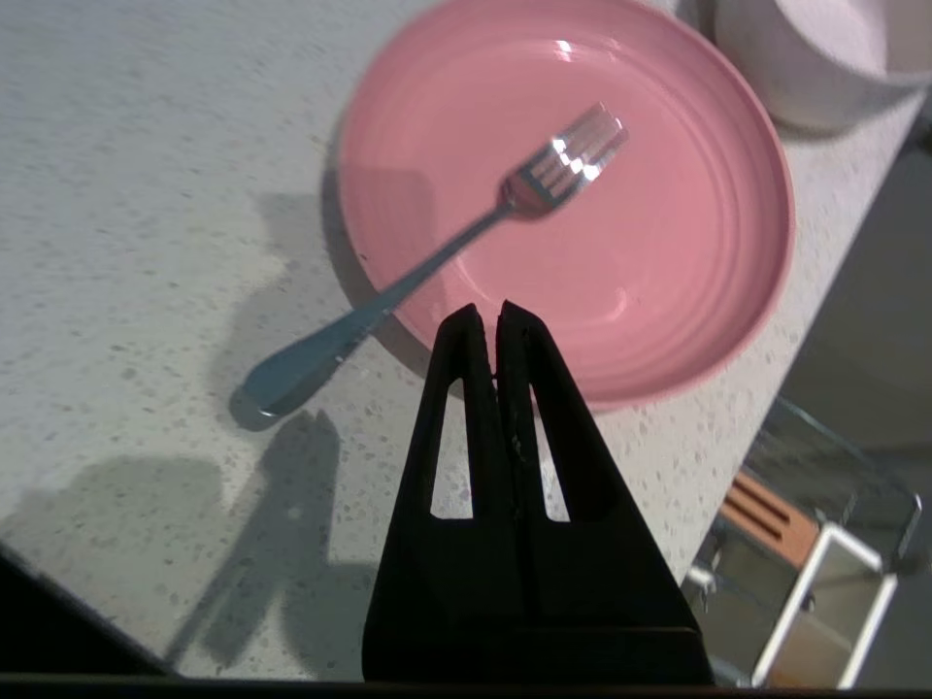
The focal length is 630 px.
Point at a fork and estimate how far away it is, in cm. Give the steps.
Pixel: (429, 273)
Edge pixels: (245, 412), (620, 123)
Size in the image = sqrt((620 - 245)**2 + (412 - 123)**2) = 473 px
Physical size ~ 20.3 cm
Distance = focal length * physical size / size in the image = 630 * 20.3 / 473 = 27.0 cm
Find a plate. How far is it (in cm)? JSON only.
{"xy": [588, 199], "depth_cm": 27.6}
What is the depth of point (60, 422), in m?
0.242
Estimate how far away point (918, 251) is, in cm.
49.2
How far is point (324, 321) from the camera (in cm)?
26.7
